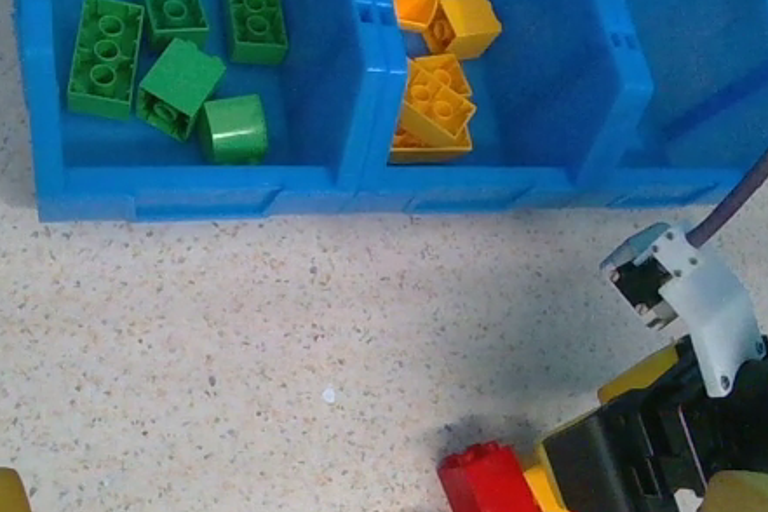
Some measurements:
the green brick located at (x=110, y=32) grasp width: 3.4 cm
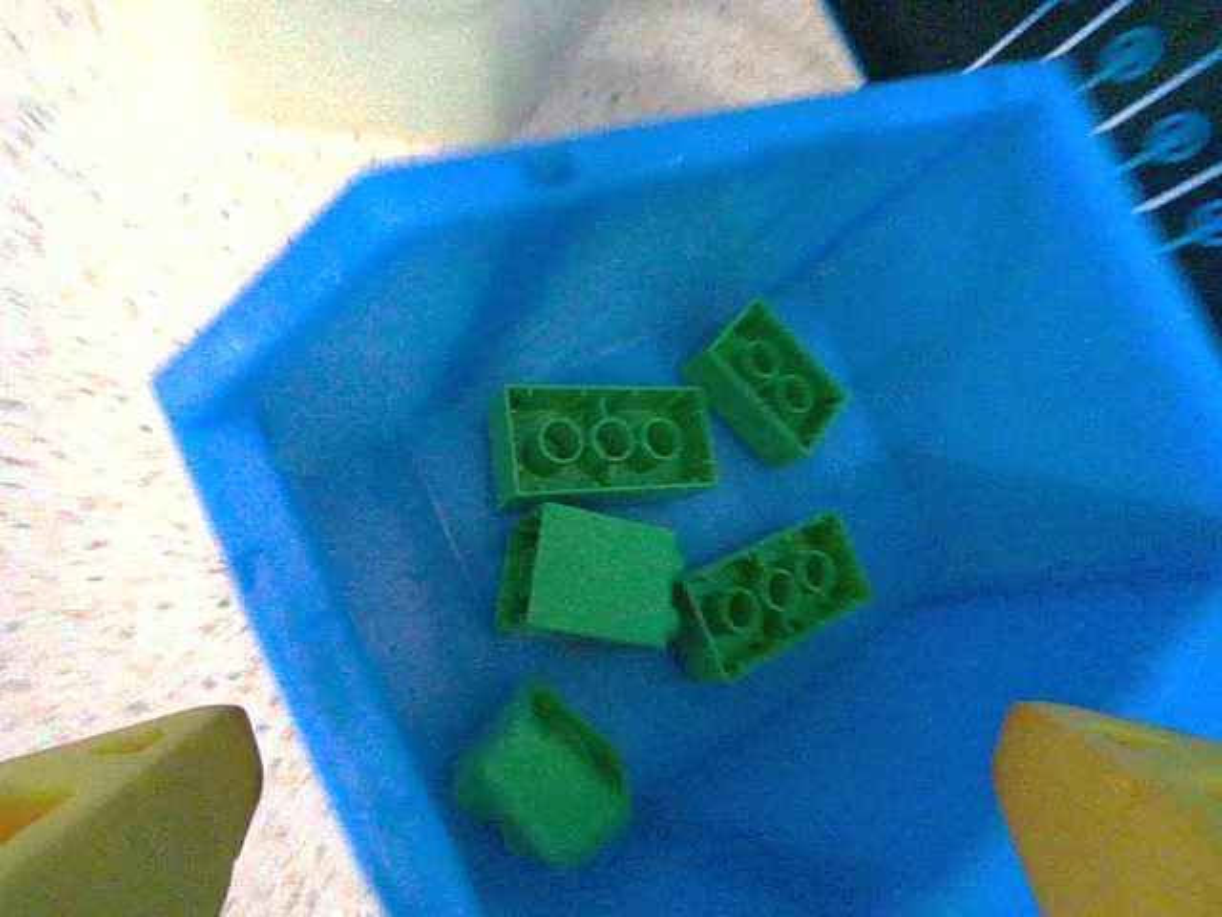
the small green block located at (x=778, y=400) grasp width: 4.8 cm
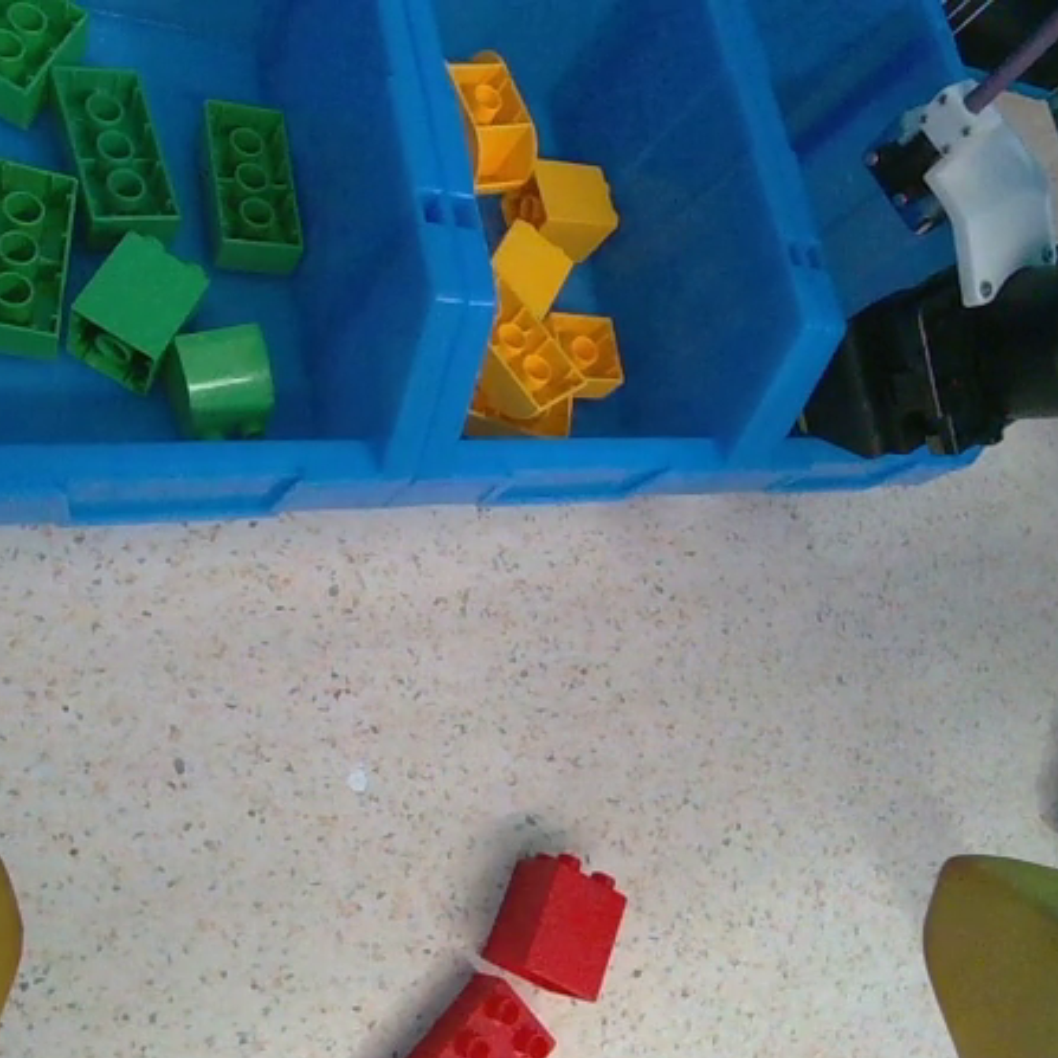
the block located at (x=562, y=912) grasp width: 4.1 cm
